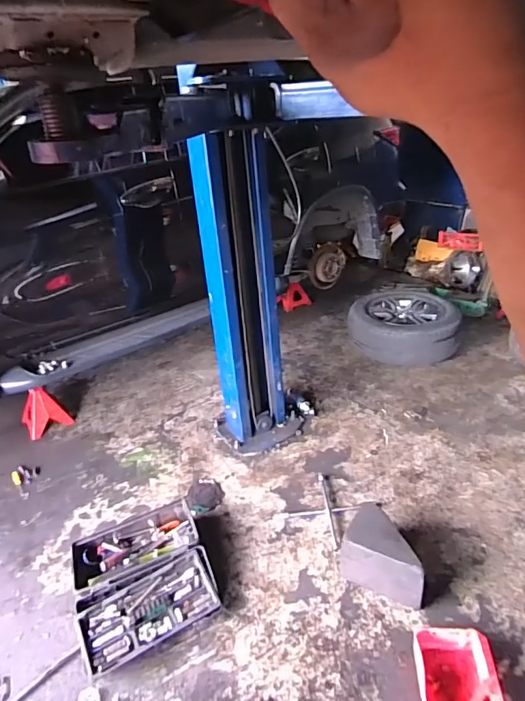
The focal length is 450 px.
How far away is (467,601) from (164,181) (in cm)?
220.9

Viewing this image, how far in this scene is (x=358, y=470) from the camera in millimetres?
2117

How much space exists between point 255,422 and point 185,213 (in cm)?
133.3

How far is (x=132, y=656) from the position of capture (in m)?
1.485

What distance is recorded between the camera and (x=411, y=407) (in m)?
2.480

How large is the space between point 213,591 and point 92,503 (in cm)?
77.7

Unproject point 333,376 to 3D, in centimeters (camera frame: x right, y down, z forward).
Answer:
(42.3, 14.9, 268.8)

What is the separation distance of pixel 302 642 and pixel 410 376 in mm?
1738

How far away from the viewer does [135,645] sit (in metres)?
1.500

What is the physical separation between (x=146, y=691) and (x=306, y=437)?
121.8 centimetres

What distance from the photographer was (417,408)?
2457 millimetres

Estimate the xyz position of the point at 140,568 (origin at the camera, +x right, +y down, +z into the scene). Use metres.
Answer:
(-0.435, 0.777, 1.714)

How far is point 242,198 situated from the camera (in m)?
1.891

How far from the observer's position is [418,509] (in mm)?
1884

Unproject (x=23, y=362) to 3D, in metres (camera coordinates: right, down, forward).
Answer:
(-1.165, 0.052, 2.278)

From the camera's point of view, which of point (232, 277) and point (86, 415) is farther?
point (86, 415)

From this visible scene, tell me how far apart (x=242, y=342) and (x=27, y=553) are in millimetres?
1218

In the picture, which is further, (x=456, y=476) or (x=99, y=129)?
(x=456, y=476)

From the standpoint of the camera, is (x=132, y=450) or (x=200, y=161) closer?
(x=200, y=161)

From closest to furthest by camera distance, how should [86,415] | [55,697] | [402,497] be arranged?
[55,697], [402,497], [86,415]

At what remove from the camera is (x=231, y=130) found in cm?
168.3

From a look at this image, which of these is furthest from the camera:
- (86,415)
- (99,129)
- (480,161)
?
(86,415)

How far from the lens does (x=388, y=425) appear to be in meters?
2.373
